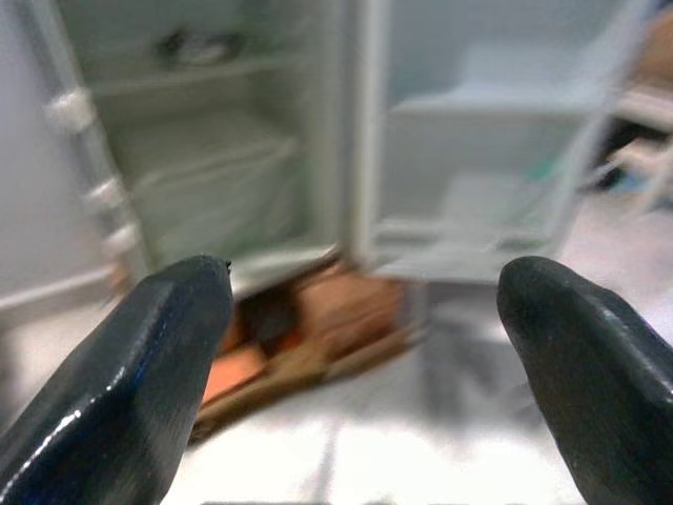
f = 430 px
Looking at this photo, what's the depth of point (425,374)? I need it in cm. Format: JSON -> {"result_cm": 100.3}
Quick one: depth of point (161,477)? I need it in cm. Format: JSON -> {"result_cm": 6.9}
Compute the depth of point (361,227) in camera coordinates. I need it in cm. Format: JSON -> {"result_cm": 87.1}
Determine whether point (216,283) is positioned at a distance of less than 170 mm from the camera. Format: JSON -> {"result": true}
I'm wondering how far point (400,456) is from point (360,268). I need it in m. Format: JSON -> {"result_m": 0.389}
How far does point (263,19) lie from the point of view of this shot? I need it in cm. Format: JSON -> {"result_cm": 85.7}
